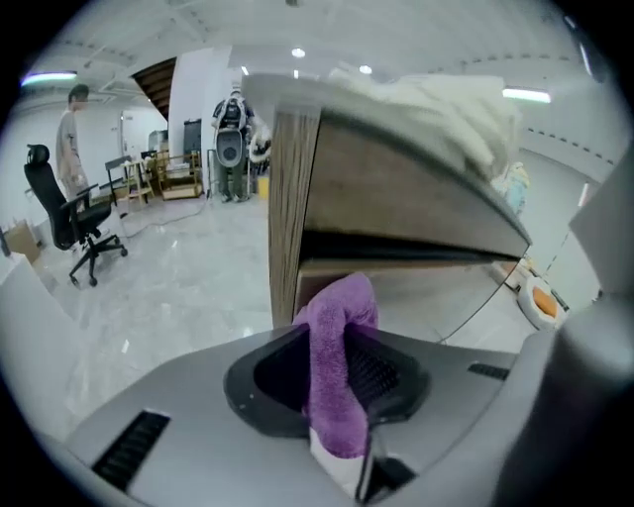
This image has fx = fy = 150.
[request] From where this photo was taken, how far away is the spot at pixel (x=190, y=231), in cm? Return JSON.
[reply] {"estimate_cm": 120.1}
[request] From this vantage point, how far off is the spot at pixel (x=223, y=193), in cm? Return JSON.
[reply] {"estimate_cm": 184.8}
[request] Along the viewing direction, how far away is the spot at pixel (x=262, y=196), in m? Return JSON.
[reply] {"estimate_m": 2.246}
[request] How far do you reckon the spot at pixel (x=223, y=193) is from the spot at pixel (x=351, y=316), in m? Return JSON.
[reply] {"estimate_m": 2.419}
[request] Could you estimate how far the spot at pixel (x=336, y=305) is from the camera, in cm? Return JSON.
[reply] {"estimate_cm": 9.5}
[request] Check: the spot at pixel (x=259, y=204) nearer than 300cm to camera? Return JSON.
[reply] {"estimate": true}
